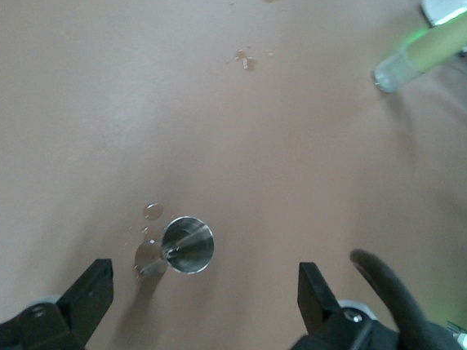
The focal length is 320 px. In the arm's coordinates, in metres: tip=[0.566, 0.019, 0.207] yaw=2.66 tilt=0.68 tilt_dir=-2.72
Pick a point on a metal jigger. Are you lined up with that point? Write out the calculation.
Metal jigger: at (180, 252)
Where the gripper would land if lowered vertically: (129, 291)
Error right in the picture ≈ 0.024 m
Error up in the picture ≈ 0.030 m
Picture right, in the arm's axes = (cos(yaw), sin(yaw)) = (cos(2.66), sin(2.66)) = (-0.886, 0.463)
Picture up, in the arm's axes = (-sin(yaw), cos(yaw)) = (-0.463, -0.886)
Move = error right × picture right + error up × picture up = 0.024 × (-0.886, 0.463) + 0.030 × (-0.463, -0.886) = (-0.035, -0.015) m
Goal = tip + move = (0.566, 0.019) + (-0.035, -0.015) = (0.531, 0.004) m
Distance to move = √((-0.035)² + (-0.015)²) = 0.038 m
Lined up (within 0.02 m)? 0.038 ≥ 0.02, so no
